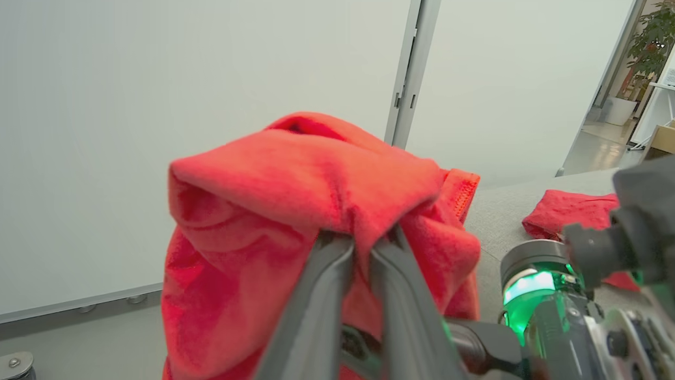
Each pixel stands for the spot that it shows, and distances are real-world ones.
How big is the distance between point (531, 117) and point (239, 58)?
0.98 m

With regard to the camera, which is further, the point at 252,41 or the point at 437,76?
the point at 437,76

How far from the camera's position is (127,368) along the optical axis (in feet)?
1.94

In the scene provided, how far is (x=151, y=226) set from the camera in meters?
0.62

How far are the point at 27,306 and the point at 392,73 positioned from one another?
2.802 ft

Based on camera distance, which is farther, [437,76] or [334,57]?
[437,76]

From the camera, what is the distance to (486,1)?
2.492 feet

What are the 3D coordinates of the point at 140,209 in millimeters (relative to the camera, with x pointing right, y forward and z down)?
(-359, 594, 36)

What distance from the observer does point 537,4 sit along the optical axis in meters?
0.84

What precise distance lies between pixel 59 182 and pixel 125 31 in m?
0.26

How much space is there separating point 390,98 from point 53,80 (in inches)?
24.36

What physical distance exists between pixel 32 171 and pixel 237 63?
359 mm

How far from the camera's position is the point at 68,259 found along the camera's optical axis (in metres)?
0.57

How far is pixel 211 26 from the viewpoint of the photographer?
1.670 feet

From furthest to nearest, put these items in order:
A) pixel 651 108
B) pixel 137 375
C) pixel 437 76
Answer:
pixel 651 108
pixel 437 76
pixel 137 375

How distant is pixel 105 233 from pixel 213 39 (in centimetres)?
39.5

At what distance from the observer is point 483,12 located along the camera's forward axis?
2.535ft

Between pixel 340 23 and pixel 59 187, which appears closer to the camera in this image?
pixel 59 187

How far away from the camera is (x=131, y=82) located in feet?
1.63

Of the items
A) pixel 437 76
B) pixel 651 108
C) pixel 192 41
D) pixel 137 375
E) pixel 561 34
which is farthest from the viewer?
pixel 651 108

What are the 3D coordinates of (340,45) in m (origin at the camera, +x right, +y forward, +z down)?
(0.007, 0.634, -0.293)

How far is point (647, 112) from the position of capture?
3255 millimetres

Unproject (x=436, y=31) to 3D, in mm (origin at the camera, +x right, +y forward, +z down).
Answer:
(237, 738, -379)
